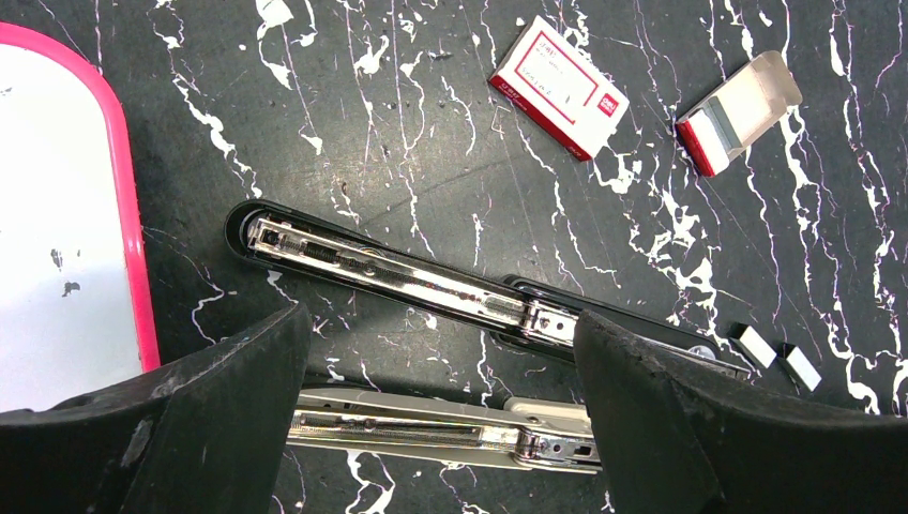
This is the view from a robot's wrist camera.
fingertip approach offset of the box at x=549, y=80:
13.9 centimeters
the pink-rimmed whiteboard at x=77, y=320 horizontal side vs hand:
left
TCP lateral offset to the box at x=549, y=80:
right by 5.5 centimeters
